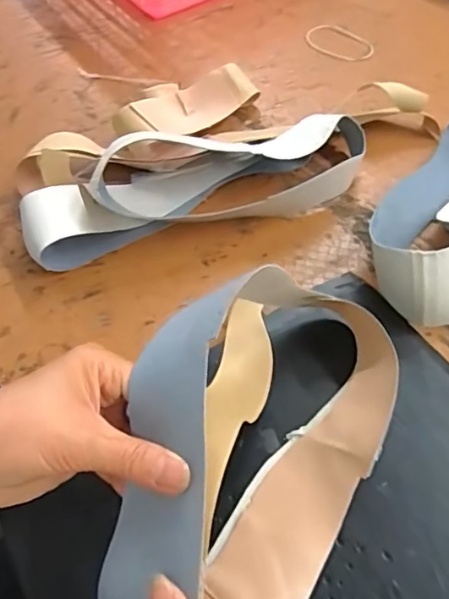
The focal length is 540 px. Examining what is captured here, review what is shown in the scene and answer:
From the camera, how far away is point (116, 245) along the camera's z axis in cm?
48.3

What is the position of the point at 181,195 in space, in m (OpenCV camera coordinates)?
(-0.042, -0.101, 0.510)

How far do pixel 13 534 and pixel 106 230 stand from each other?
608 millimetres

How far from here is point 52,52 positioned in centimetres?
65.0

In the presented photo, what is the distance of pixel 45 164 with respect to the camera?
19.05 inches

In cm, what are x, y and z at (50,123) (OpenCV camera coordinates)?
(-19.9, -20.1, 58.3)

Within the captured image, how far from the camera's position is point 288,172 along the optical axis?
1.735 feet

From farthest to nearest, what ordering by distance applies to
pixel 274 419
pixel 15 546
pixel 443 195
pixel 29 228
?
pixel 15 546, pixel 443 195, pixel 29 228, pixel 274 419

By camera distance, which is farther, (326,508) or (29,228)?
(29,228)

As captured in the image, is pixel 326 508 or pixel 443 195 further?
pixel 443 195

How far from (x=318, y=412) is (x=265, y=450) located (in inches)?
1.76

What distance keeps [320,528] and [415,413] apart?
102mm

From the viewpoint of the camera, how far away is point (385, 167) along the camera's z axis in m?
0.533

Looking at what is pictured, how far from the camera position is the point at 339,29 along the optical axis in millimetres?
656

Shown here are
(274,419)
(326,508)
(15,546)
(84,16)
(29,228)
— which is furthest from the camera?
(15,546)

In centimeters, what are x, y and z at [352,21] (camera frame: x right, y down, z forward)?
(16.2, -35.5, 66.5)

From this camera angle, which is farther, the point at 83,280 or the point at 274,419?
the point at 83,280

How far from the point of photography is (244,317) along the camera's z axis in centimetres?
42.3

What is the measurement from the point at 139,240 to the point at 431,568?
0.324 metres

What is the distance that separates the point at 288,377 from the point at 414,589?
141mm

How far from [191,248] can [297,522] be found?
0.242m

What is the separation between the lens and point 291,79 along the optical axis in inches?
23.98

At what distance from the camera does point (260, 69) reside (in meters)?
0.623
